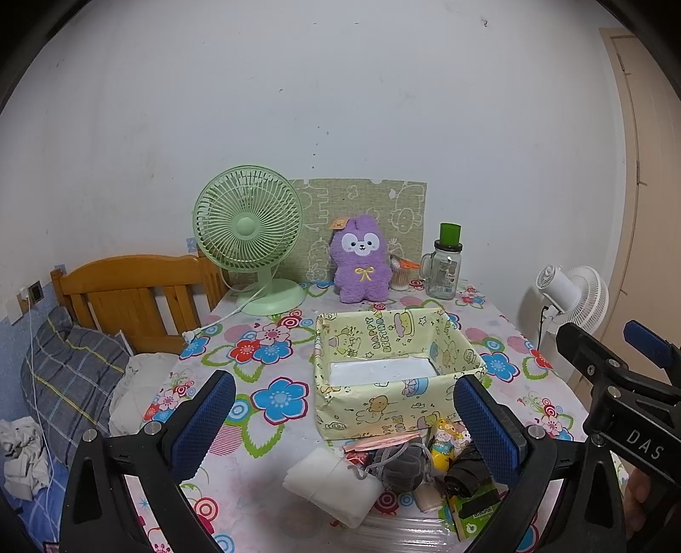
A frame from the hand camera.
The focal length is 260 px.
<question>Quick one: depth of the grey drawstring pouch near (398, 466)? Report lengths in cm.</question>
<answer>roughly 21 centimetres</answer>
<question>So how much further back is the green desk fan near (249, 238) than the yellow cartoon toy near (443, 445), then? Report lengths in cm.</question>
<answer>roughly 21 centimetres</answer>
<question>From the camera's viewpoint, is the spot at (257, 352) closer in than the green lid near (450, 235)? (Y/N)</question>
<answer>Y</answer>
<question>How far would I have to move to get from the black crumpled bag near (466, 472) to the green lid near (450, 235) in a straight line? Report lengths in cm.</question>
<answer>roughly 51 centimetres</answer>
<question>From this vantage point, how far off is the black crumpled bag near (466, 472)? Report lengths in cm.</question>
<answer>roughly 19 centimetres</answer>
